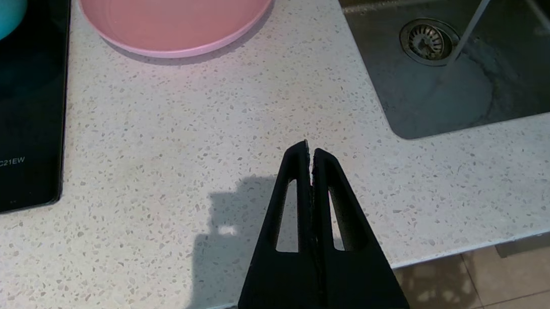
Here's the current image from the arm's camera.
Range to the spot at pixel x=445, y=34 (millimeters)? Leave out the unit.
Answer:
671
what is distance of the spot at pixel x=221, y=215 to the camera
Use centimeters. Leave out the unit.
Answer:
26.1
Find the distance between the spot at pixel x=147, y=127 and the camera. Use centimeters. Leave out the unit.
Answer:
29.4
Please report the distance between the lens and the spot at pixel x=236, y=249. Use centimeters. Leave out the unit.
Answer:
25.0
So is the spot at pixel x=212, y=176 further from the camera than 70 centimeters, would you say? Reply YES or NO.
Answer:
NO
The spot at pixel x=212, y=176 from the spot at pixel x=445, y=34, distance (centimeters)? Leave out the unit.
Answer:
61.8
